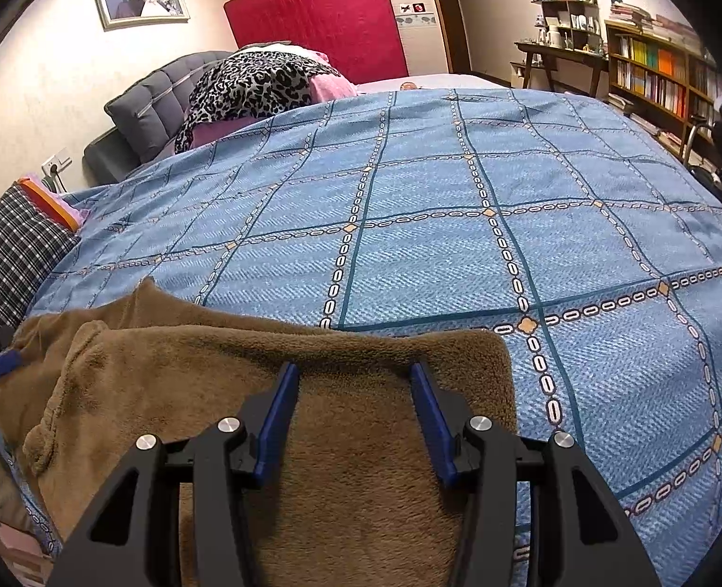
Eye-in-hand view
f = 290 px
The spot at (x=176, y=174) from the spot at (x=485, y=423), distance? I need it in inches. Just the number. 29.2
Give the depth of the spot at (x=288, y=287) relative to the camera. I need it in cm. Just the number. 22.7
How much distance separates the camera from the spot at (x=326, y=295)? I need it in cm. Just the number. 21.2
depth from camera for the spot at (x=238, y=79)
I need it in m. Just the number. 0.814
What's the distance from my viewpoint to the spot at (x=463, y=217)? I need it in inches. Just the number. 9.6
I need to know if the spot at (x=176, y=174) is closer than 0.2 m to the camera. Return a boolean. False
